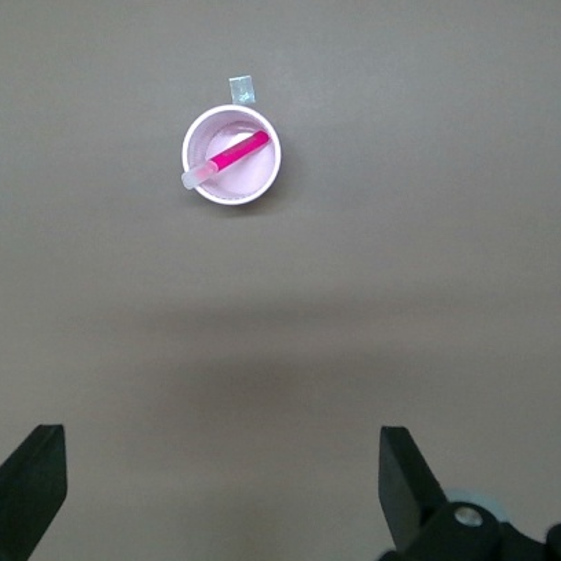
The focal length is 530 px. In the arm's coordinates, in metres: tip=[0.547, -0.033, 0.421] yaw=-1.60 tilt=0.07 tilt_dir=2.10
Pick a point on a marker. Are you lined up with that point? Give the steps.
Marker: at (239, 151)
Where the gripper would land: (273, 244)
Offset right in the picture: about -0.029 m
Offset up in the picture: about 0.099 m
Picture right, in the arm's axes = (cos(yaw), sin(yaw)) = (cos(-1.60), sin(-1.60)) = (-0.029, -1.000)
Picture up, in the arm's axes = (-sin(yaw), cos(yaw)) = (1.000, -0.029)
Move = offset right * picture right + offset up * picture up = -0.029 * (-0.029, -1.000) + 0.099 * (1.000, -0.029) = (0.100, 0.026) m
Goal = tip + move = (0.547, -0.033) + (0.100, 0.026) = (0.647, -0.007) m
Length of the move = sqrt(0.100^2 + 0.026^2) = 0.103 m
Lined up (within 0.02 m)? 0.103 >= 0.02, so no
